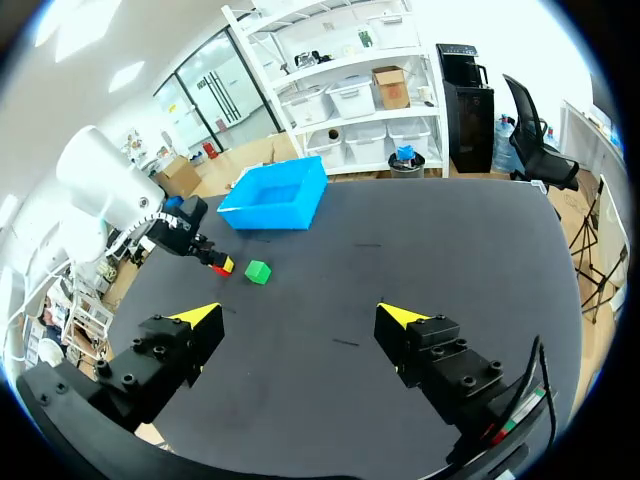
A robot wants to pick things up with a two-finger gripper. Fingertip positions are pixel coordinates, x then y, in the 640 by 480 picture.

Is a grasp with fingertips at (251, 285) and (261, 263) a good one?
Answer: Yes

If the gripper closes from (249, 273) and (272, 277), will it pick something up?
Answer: Yes

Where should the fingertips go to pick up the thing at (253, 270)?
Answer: [[254, 290], [265, 261]]

